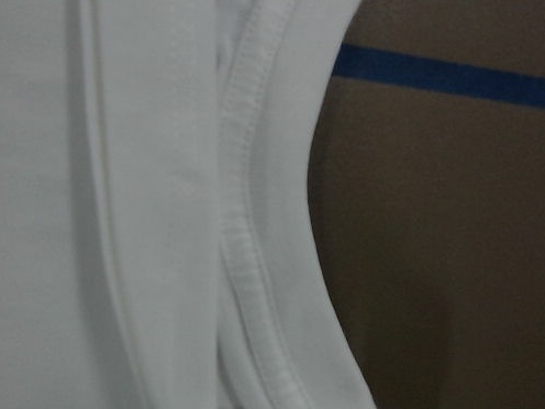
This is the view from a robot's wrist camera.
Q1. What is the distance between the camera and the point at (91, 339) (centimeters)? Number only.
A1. 14.0

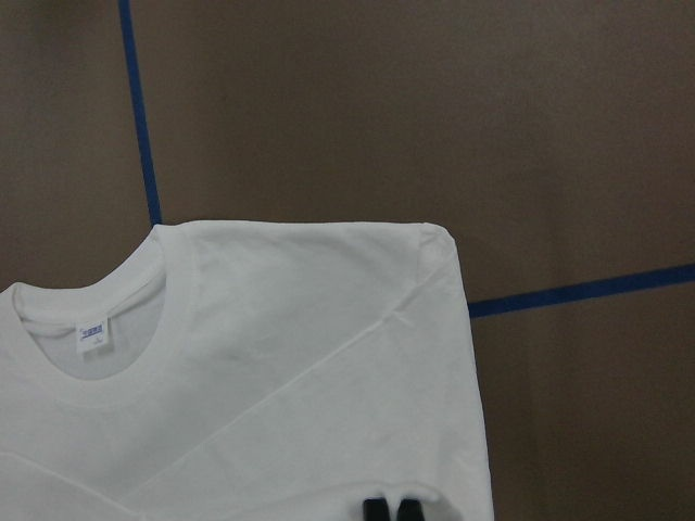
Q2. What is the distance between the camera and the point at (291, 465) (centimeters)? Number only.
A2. 34.1

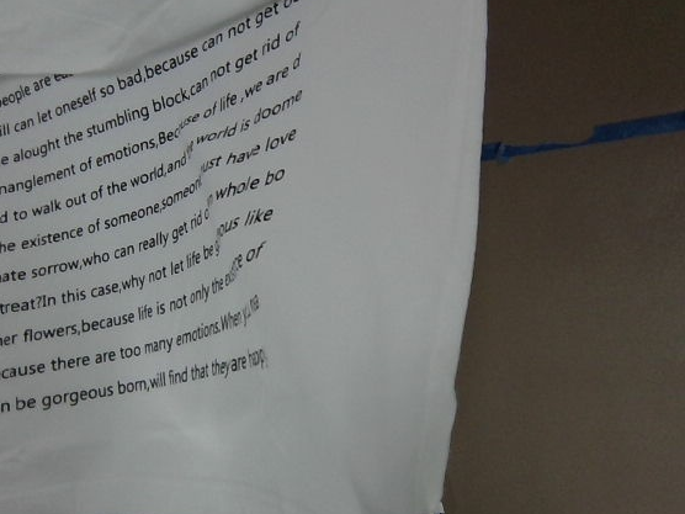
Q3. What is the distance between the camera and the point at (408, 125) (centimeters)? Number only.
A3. 22.4

